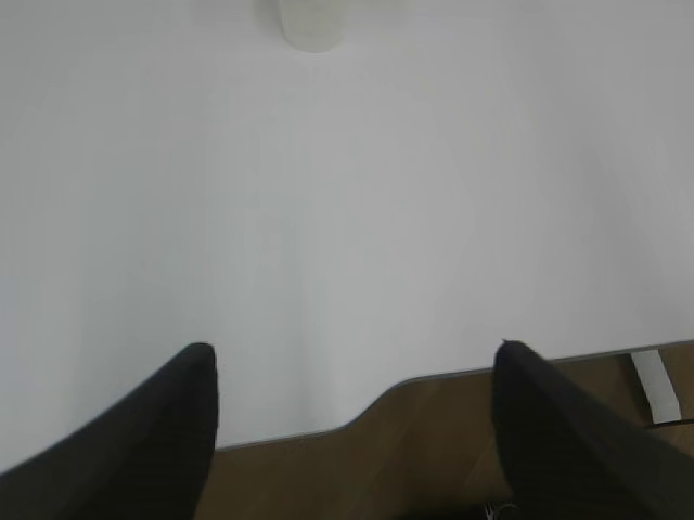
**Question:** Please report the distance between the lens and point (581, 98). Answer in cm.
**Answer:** Around 46 centimetres.

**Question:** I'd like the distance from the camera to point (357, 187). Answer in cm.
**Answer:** Around 41 centimetres.

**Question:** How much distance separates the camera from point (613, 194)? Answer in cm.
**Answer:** Around 42 centimetres.

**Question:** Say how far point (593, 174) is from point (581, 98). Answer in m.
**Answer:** Around 0.08 metres.

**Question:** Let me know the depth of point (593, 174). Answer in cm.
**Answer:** Around 43 centimetres.

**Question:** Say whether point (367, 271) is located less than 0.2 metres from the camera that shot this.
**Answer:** No.

